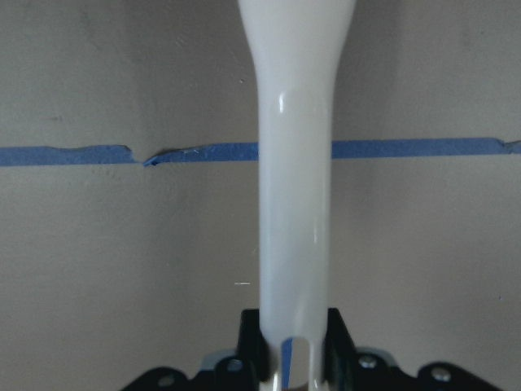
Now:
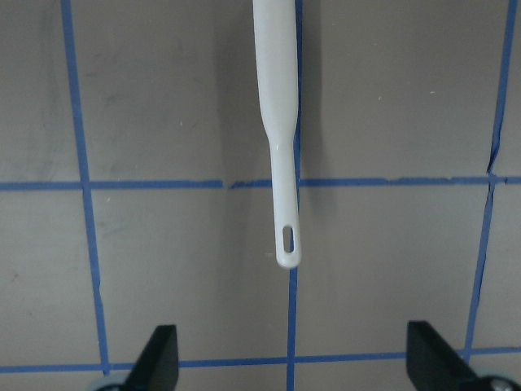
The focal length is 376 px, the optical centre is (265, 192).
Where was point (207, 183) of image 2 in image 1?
[94, 154]
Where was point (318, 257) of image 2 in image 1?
[339, 282]
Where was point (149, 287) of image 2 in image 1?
[19, 337]
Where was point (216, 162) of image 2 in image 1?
[107, 104]
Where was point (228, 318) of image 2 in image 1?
hidden
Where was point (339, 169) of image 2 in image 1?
[406, 117]
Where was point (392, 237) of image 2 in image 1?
[485, 247]
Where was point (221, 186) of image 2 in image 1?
[127, 159]
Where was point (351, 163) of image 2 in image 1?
[435, 104]
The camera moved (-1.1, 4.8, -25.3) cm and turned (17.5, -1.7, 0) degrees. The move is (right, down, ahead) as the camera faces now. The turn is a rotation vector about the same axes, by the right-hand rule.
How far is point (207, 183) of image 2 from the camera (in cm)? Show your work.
In image 1: (94, 154)
Lens distortion: small
Without the rotation = (94, 154) rotated by (-17.5, 1.7, 0) degrees = (105, 270)
Parallax in x = 105 − 207 = -102 px
Pixels from centre = 105 − 265 = -160 px
Depth = (focal length × move right − pixels from centre × move ahead) ÷ parallax = (376 × (-1.1) − (-160) × (-25.3)) ÷ (-102) = (-413.6 − 4048) ÷ (-102) = -4461.6 ÷ (-102) = 43.7 cm
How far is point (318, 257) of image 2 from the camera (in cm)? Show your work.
In image 1: (339, 282)
Lens distortion: small
Without the rotation = (339, 282) rotated by (-17.5, 1.7, 0) degrees = (362, 419)
Parallax in y = 419 − 257 = 162 px
Pixels from centre = 419 − 192 = 227 px
Depth = (focal length × move down − pixels from centre × move ahead) ÷ parallax = (376 × 4.8 − 227 × (-25.3)) ÷ 162 = (1804.8 − (-5743.1)) ÷ 162 = 7547.9 ÷ 162 = 46.6 cm
